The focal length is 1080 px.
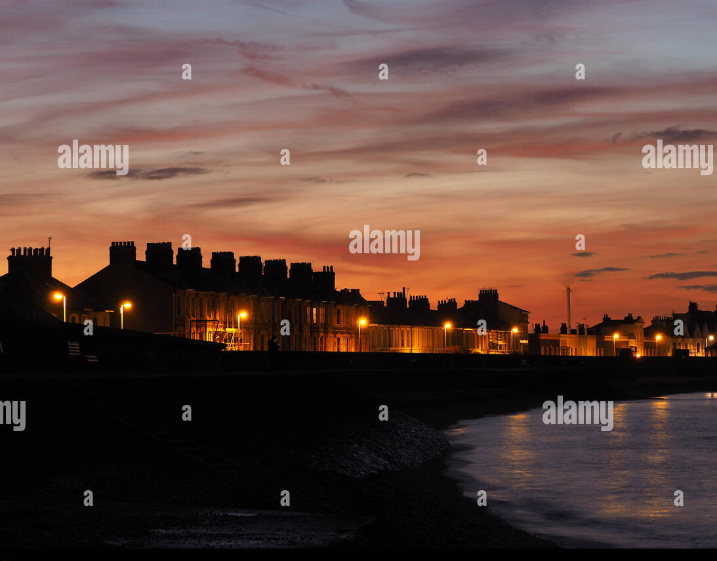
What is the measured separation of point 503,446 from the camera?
52057 millimetres

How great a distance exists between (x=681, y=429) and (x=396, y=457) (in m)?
30.5

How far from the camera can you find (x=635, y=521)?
99.3 feet

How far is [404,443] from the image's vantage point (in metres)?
45.3

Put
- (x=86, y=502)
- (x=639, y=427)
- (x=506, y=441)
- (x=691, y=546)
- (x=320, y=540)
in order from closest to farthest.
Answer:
(x=320, y=540) → (x=86, y=502) → (x=691, y=546) → (x=506, y=441) → (x=639, y=427)

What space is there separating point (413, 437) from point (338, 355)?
24.5 meters

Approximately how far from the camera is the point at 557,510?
32068 millimetres

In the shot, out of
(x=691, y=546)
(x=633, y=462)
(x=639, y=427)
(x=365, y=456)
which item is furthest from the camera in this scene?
(x=639, y=427)

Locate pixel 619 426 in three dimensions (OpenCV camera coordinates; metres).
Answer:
(16.48, 9.24, 67.56)

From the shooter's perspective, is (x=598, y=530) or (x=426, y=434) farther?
(x=426, y=434)

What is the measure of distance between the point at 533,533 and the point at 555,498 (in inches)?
294

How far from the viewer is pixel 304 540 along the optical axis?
16599 mm

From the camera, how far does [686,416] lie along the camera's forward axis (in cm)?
7832

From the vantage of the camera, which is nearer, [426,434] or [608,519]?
[608,519]

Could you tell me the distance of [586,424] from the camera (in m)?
72.3

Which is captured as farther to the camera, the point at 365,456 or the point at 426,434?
the point at 426,434

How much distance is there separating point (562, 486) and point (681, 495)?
161 inches

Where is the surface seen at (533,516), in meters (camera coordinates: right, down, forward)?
(4.98, 6.71, 30.50)

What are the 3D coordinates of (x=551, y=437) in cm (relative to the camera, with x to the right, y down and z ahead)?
(1042, 851, 5792)

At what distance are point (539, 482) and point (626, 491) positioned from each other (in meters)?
3.23

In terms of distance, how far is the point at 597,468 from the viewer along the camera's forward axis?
142 ft

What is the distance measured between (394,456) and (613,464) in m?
9.94
